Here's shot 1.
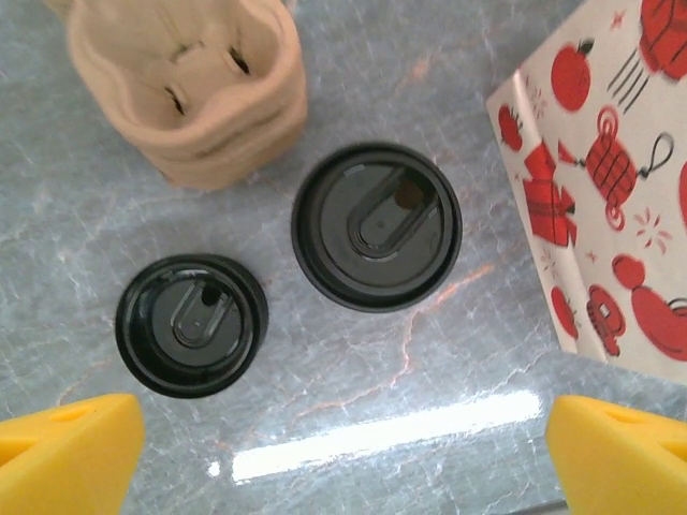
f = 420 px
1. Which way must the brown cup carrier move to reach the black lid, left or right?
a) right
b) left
a
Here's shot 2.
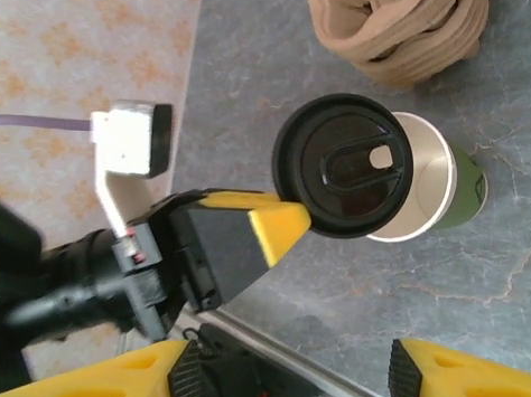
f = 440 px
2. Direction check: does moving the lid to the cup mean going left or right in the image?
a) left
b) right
b
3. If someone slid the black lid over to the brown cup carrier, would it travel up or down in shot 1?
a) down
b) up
b
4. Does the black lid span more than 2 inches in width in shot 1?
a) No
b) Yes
b
